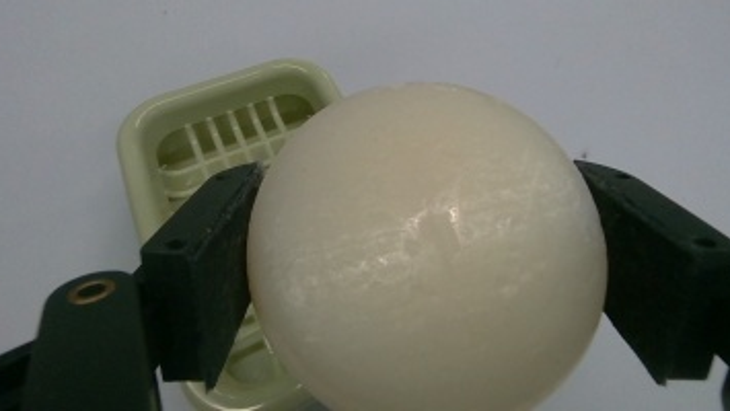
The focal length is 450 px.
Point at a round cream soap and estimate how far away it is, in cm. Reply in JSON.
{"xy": [428, 249], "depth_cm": 6.8}
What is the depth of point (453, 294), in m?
0.067
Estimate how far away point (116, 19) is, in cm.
23.4
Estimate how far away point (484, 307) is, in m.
0.067
